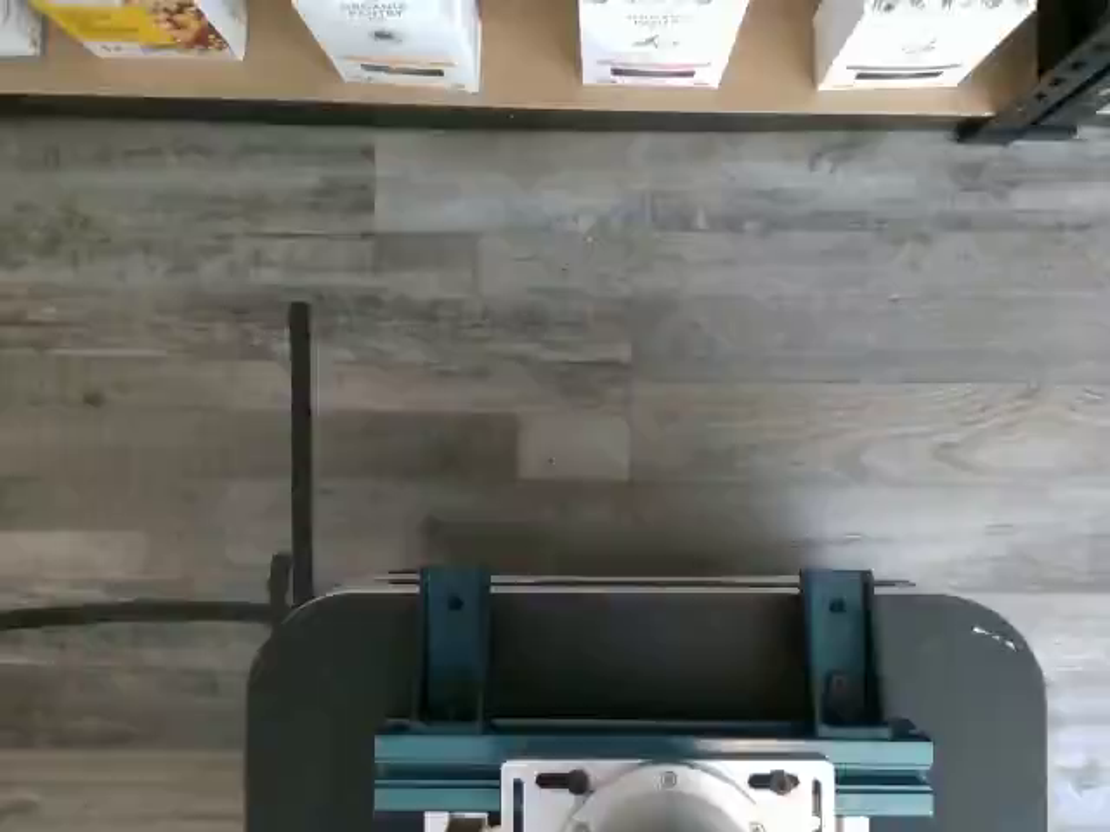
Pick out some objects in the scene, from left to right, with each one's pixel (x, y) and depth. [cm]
- white box: [399, 42], 82.4 cm
- white box: [623, 42], 81.3 cm
- white box: [859, 44], 80.0 cm

